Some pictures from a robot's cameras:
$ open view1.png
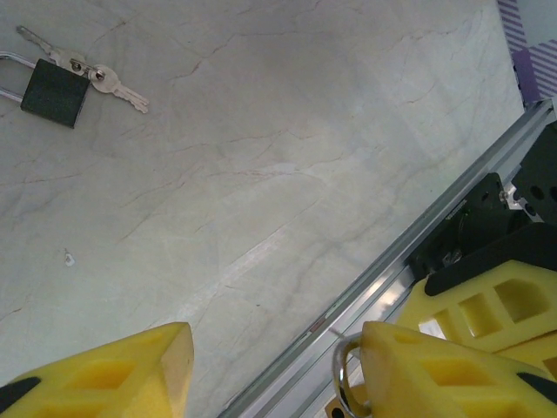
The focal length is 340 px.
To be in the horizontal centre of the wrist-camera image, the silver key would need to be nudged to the right.
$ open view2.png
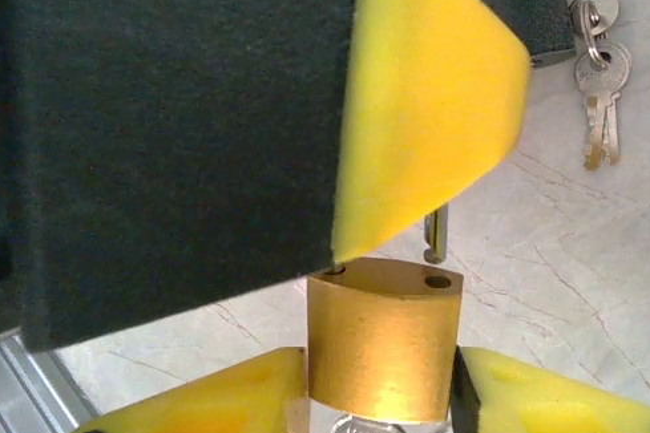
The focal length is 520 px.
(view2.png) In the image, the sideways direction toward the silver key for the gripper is right.
